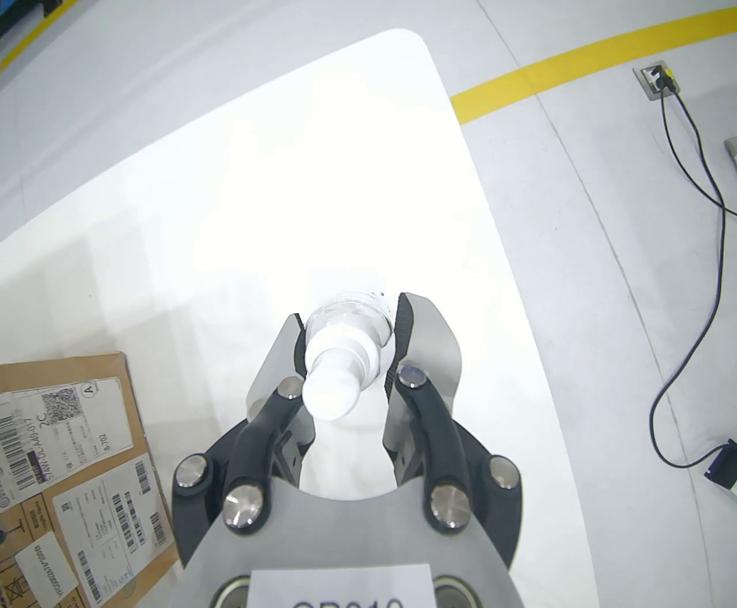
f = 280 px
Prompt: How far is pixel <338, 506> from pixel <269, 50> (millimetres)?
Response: Just about 1376mm.

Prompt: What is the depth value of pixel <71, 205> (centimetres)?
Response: It's about 31.9cm away.

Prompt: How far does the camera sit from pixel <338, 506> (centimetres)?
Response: Pixel <338, 506> sits about 5.9cm away.

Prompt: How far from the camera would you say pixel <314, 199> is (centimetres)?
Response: Looks like 26.3cm.

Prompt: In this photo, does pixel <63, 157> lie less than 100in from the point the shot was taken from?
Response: Yep

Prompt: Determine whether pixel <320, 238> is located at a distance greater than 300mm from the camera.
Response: Nope

